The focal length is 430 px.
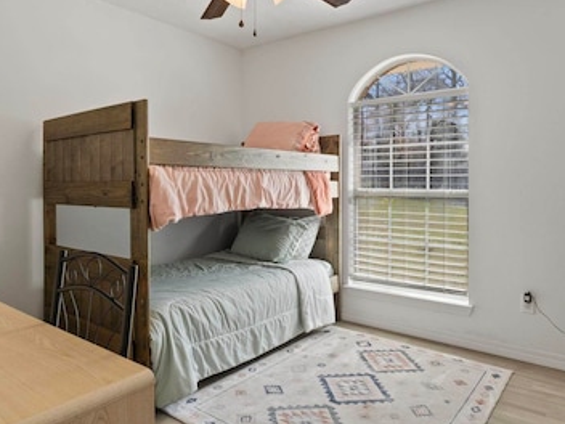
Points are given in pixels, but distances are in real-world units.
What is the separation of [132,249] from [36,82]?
1.41 m

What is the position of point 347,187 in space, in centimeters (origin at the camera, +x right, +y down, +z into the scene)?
(52, -22, 370)

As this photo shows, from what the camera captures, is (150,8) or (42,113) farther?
(150,8)

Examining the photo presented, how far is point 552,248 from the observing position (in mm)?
2928

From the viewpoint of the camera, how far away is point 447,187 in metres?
3.32

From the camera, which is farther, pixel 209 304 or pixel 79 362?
pixel 209 304

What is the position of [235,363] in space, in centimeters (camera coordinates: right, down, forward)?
(-31, 92, 269)

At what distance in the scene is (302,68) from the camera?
12.6 feet

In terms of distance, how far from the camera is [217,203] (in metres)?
2.56

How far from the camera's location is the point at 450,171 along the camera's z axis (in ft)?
10.8

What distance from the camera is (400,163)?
11.5 feet

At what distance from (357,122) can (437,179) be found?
31.5 inches

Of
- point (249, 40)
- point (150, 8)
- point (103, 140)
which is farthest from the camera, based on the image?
point (249, 40)

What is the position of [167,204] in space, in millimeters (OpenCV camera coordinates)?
(-587, -41, 2129)

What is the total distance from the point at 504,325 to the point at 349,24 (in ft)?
8.24

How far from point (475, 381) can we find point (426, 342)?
621 mm

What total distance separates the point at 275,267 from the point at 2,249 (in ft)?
6.08

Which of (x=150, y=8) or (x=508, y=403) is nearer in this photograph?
(x=508, y=403)

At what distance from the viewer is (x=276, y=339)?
3018 millimetres

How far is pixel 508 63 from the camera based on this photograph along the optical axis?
9.78ft

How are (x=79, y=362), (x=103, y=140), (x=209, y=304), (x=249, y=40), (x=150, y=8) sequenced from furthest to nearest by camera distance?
(x=249, y=40) → (x=150, y=8) → (x=209, y=304) → (x=103, y=140) → (x=79, y=362)

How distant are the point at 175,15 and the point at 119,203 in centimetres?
190

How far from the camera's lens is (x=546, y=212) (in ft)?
9.61
